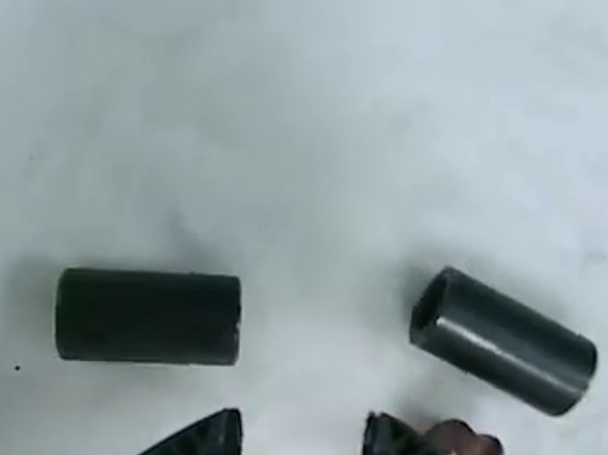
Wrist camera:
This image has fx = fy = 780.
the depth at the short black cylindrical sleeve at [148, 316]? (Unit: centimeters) 14.3
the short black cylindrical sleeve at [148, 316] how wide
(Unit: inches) 0.7
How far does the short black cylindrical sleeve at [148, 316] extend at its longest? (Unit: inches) 1.3
